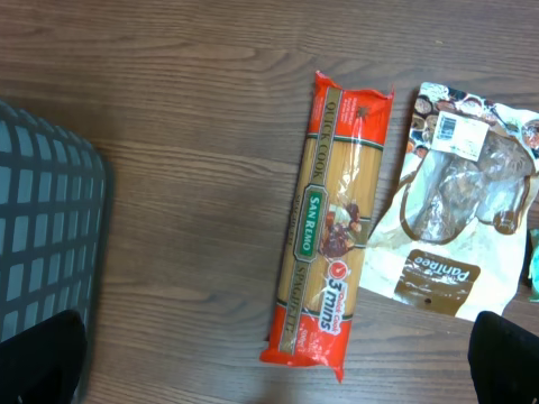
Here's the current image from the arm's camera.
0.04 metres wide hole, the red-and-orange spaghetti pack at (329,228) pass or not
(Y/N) N
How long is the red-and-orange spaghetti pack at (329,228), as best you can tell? 28.5 centimetres
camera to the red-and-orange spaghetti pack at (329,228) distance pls 36.8 centimetres
